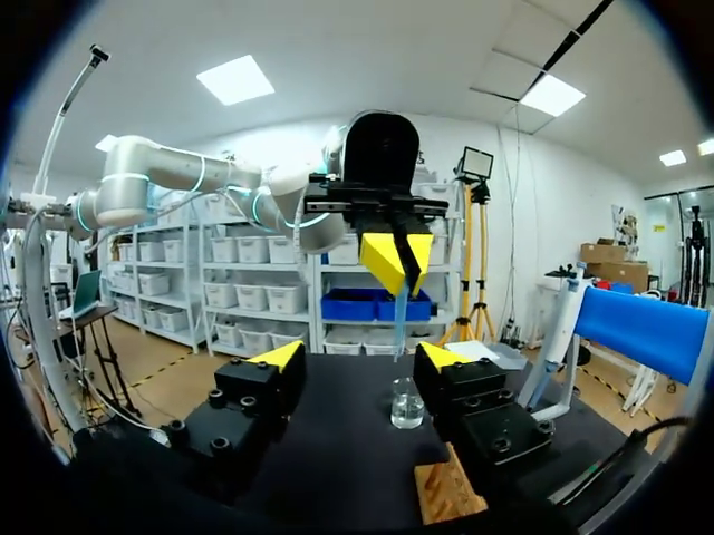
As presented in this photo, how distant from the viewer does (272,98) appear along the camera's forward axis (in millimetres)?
1883

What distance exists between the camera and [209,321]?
1.996 m

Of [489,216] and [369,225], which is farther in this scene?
[489,216]

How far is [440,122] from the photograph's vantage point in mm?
2234

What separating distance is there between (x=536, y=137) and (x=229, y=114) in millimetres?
3827

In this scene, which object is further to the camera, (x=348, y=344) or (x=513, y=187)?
(x=513, y=187)

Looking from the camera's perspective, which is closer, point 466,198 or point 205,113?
point 466,198

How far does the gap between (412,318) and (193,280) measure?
2475 mm

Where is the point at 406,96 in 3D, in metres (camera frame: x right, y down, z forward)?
(0.453, -1.650, 1.928)

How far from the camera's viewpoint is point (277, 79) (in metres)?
1.580

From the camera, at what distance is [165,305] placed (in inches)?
88.91

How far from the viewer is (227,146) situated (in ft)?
7.886

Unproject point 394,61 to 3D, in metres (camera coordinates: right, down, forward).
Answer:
(0.269, -1.634, 1.415)

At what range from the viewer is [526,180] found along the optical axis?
2.187 metres

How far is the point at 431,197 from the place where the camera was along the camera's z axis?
5.759 ft

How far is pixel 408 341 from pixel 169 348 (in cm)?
259.5

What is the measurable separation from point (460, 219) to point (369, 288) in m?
1.111

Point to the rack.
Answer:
(452,497)
